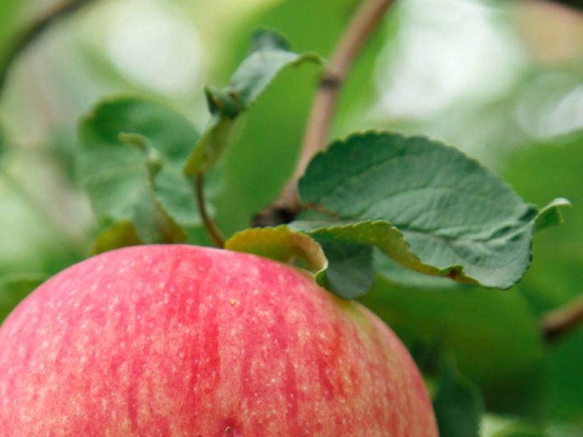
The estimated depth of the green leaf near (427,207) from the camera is 24.0 cm.
